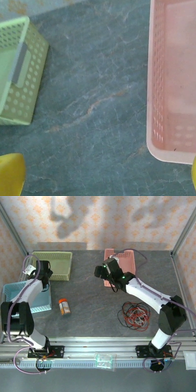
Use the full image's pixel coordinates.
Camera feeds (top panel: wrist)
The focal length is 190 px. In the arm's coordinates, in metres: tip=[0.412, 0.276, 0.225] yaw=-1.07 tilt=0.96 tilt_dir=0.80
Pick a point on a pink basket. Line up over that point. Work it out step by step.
Pink basket: at (158, 97)
Where the gripper would land: (168, 175)
Offset right in the image ≈ 0.007 m, after correcting for the viewing angle (in raw pixels, the point is left of the landing spot)
Offset up in the image ≈ 0.093 m
Image right, in the arm's axes = (cos(yaw), sin(yaw)) = (cos(-1.07), sin(-1.07)) = (0.480, -0.877)
Image up, in the arm's axes = (-sin(yaw), cos(yaw)) = (0.877, 0.480)
Move = offset right · image right + offset up · image up = 0.007 · (0.480, -0.877) + 0.093 · (0.877, 0.480) = (0.085, 0.039) m
Goal = tip + move = (0.412, 0.276) + (0.085, 0.039) = (0.497, 0.315) m
Length of the move = √(0.085² + 0.039²) = 0.094 m
Lined up already (within 0.02 m)? 0.094 ≥ 0.02, so no
